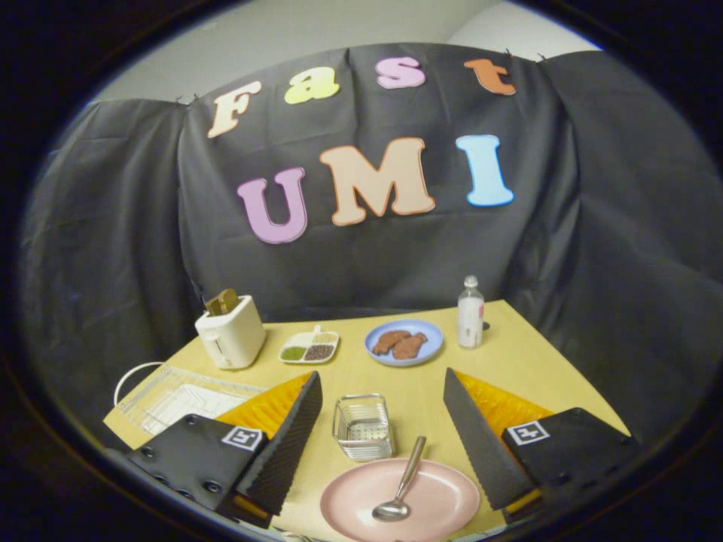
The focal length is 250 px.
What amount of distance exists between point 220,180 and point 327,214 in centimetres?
55.9

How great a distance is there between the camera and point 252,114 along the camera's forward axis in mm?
811

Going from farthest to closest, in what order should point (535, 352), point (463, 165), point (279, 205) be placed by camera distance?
point (279, 205), point (463, 165), point (535, 352)

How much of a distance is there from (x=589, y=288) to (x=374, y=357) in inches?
32.70

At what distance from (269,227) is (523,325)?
939 millimetres

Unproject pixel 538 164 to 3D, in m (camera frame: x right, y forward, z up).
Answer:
(0.635, 0.650, 0.465)

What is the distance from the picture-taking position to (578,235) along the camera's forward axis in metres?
0.662

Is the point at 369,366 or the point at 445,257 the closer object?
the point at 369,366

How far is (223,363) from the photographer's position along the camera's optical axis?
55.0cm

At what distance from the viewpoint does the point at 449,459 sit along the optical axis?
0.775 feet

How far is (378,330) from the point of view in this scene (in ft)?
2.107

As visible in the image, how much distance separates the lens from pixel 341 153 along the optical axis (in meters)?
0.804

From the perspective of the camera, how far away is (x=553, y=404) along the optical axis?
0.858ft

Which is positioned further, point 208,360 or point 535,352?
point 208,360

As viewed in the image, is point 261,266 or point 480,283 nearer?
point 480,283

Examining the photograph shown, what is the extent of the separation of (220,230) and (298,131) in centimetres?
57.6

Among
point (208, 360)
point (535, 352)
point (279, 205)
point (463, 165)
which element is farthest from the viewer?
point (279, 205)

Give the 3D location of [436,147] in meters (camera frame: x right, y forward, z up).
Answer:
(0.253, 0.745, 0.505)

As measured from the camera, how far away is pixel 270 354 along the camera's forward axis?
0.641m

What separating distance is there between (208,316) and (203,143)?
977mm

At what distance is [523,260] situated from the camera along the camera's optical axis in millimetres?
767

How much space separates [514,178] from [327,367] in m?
0.927

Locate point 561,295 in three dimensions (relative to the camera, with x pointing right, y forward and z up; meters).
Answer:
(0.793, 0.744, -0.104)
